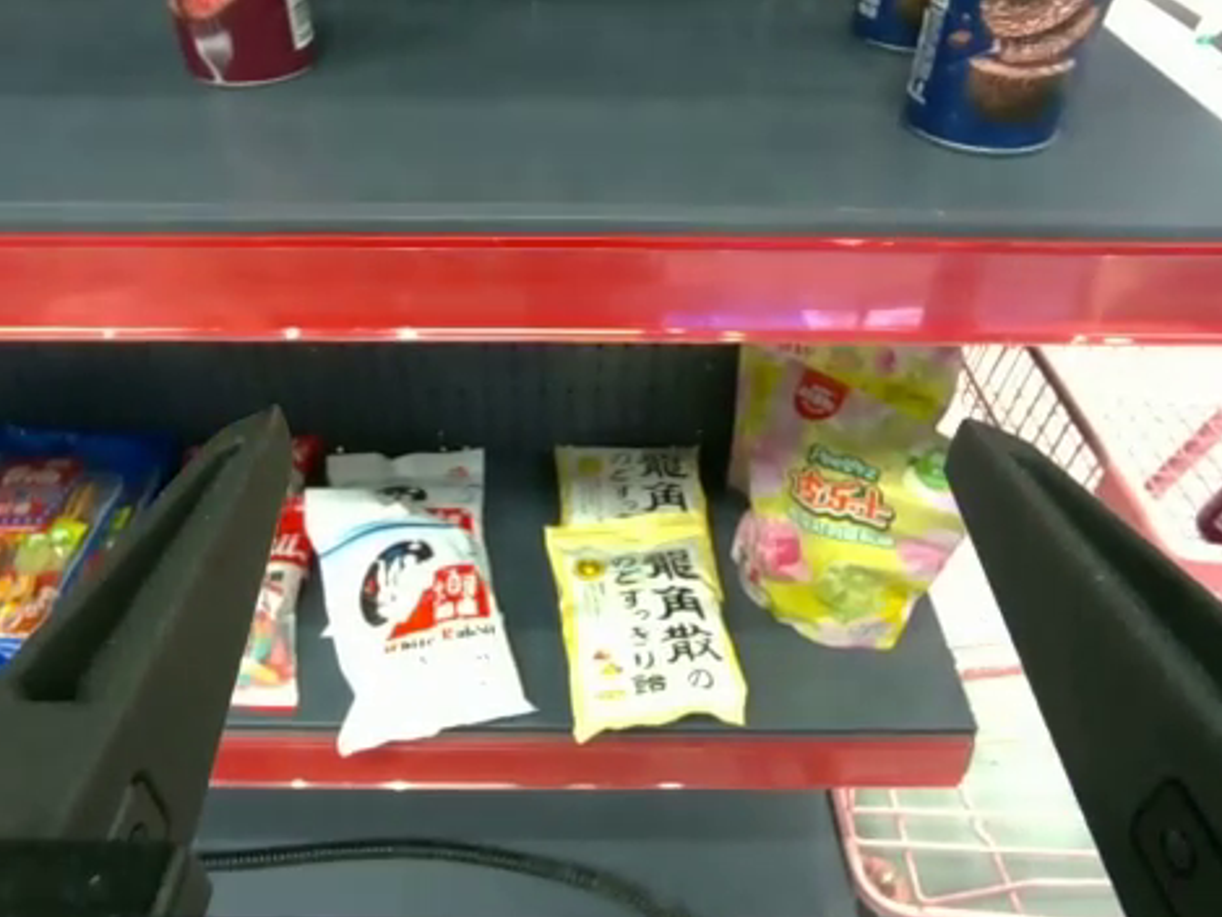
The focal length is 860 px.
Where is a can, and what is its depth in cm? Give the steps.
Location: (225, 53)
Endpoints: (178, 41), (313, 41)
Apparent span = 313 - 178 = 135 px
Real span: about 6.2 cm
Distance = focal length * real span / apparent span = 860 * 6.2 / 135 = 39.5 cm
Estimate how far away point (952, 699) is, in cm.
61.7
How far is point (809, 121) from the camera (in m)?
0.372
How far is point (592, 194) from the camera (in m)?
0.320
